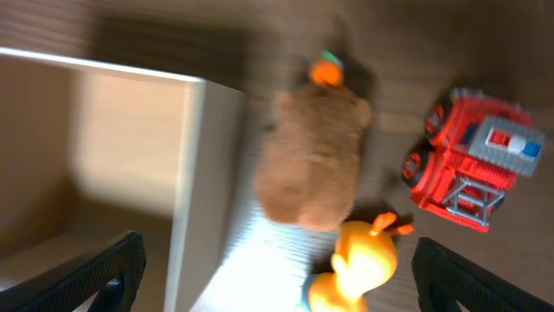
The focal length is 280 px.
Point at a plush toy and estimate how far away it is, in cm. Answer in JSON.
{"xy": [308, 165], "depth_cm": 17.5}
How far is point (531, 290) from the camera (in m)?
0.242
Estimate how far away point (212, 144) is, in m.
0.202
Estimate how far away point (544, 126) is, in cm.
22.4
